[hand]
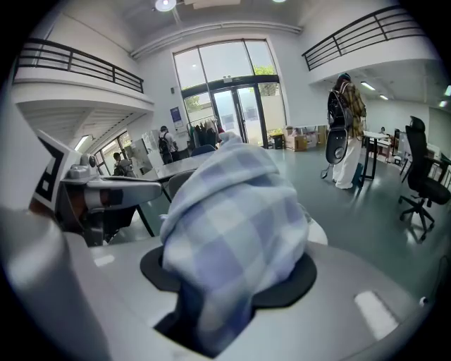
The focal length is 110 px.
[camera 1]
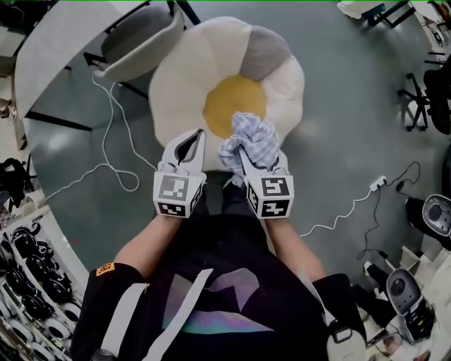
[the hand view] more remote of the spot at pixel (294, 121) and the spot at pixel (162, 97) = spot at pixel (294, 121)
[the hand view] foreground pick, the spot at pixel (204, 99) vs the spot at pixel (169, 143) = spot at pixel (169, 143)
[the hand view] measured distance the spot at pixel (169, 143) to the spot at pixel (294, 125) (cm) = 404
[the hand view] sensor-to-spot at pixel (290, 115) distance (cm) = 304
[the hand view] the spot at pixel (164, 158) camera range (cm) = 259
